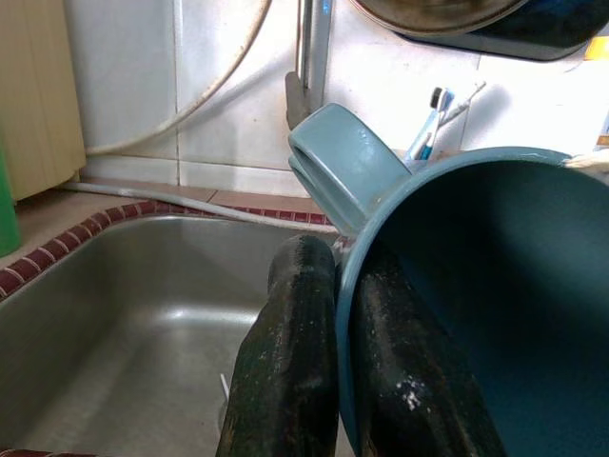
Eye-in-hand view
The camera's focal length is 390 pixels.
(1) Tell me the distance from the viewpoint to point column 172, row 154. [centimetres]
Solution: 52.8
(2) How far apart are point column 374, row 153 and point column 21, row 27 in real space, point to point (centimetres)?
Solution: 44.0
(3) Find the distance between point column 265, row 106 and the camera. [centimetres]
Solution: 50.1
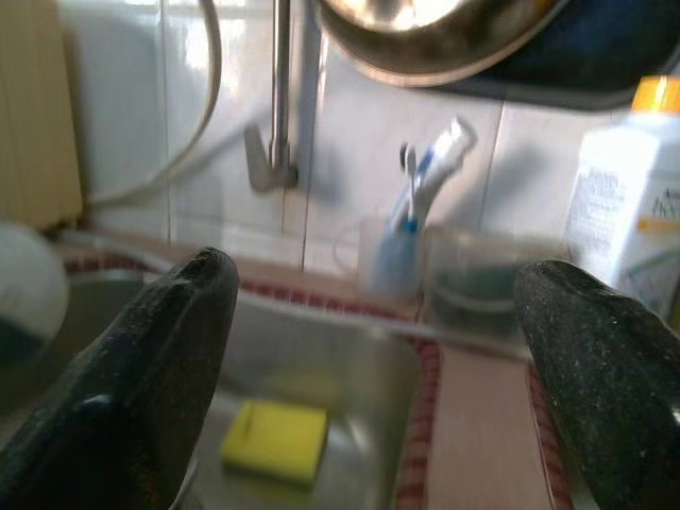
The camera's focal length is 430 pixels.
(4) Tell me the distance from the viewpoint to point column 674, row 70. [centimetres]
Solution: 35.9
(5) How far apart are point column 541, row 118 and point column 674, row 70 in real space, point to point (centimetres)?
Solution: 10.5
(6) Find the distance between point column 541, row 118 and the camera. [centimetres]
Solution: 40.2
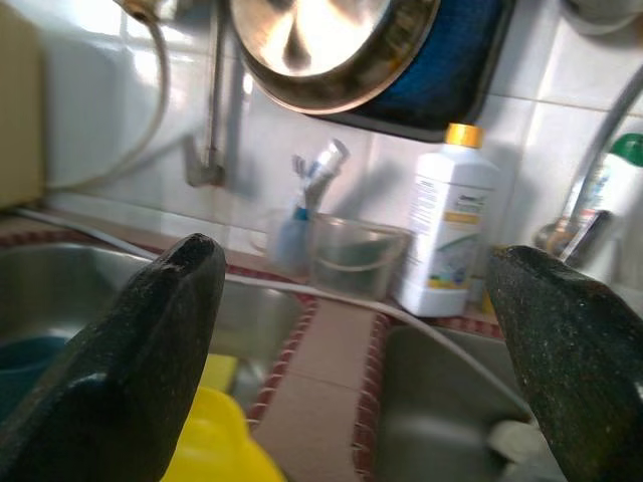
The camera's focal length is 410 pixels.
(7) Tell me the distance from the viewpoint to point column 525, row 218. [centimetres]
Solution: 53.4
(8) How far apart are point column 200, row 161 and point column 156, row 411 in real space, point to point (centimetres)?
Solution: 50.4
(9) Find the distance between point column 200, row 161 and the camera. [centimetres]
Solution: 53.3
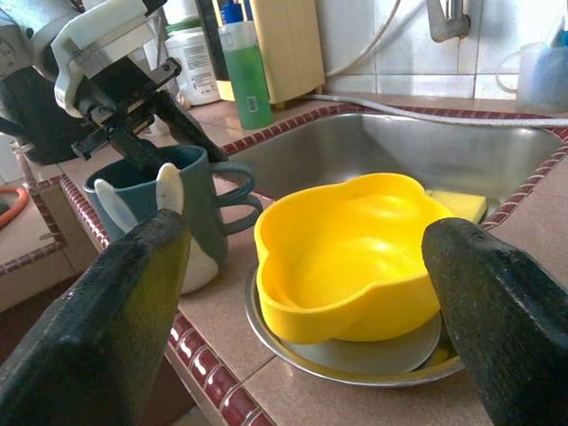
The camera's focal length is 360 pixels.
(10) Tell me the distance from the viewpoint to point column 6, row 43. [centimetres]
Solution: 26.5
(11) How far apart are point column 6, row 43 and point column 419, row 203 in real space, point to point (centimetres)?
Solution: 31.9
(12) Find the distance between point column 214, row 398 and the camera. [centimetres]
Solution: 18.8
